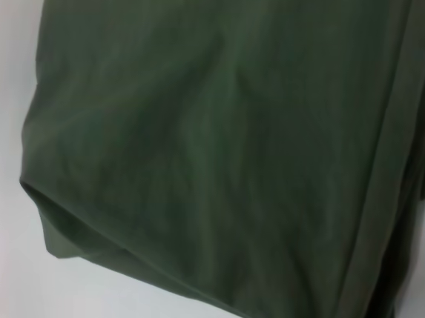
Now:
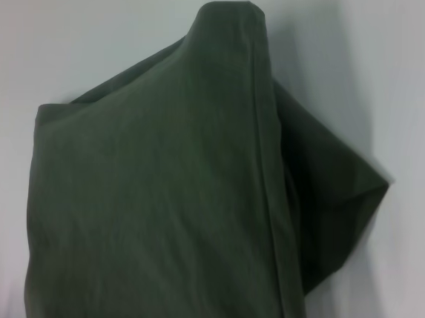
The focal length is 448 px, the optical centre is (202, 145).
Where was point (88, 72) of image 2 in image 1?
out of view
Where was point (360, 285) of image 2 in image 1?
out of view
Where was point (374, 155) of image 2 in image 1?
out of view
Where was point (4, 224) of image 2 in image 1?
[5, 67]
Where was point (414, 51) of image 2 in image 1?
out of view
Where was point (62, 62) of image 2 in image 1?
out of view
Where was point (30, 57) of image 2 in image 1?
out of view
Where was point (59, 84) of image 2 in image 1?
out of view
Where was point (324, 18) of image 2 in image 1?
out of view
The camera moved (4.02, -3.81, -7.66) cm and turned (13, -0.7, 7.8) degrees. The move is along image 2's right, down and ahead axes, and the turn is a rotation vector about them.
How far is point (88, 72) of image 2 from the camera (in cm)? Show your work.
Match in image 1: out of view, so can't triangulate
Estimated depth ~ 45.1 cm
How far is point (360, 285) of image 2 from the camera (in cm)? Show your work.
Match in image 1: out of view, so can't triangulate
Estimated depth ~ 23.9 cm
